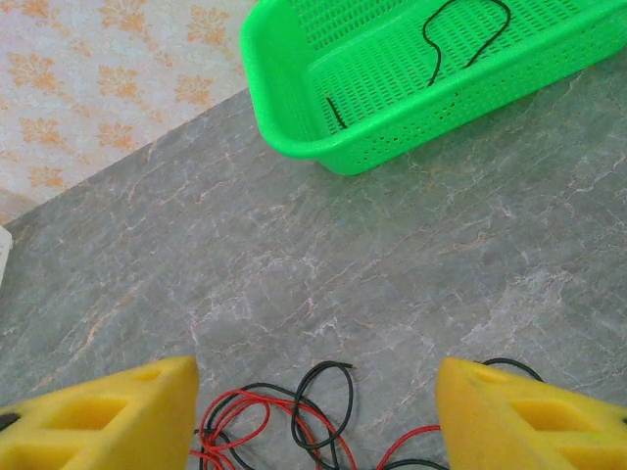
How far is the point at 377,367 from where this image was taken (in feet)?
1.042

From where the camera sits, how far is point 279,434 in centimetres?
32.7

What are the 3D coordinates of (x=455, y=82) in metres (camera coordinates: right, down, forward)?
(0.103, -0.111, 0.284)

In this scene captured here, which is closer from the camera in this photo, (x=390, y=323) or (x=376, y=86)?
(x=390, y=323)

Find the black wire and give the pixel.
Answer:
(427, 39)

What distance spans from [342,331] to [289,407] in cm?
8.0

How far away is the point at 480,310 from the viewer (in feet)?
0.999

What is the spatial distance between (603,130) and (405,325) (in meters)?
0.238

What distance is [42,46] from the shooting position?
0.446 metres

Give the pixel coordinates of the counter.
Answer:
[411,254]

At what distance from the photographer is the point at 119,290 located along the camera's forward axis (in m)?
0.479

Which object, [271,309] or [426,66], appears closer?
[271,309]

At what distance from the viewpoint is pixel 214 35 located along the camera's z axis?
48.0 centimetres

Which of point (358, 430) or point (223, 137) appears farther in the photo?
point (223, 137)

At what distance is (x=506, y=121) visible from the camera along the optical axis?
1.191 ft

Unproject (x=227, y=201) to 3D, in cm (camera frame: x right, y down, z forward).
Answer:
(-10.9, -3.7, 46.7)

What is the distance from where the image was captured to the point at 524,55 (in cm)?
27.7

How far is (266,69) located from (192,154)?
0.184m

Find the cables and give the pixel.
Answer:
(294, 411)

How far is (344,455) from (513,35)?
433mm
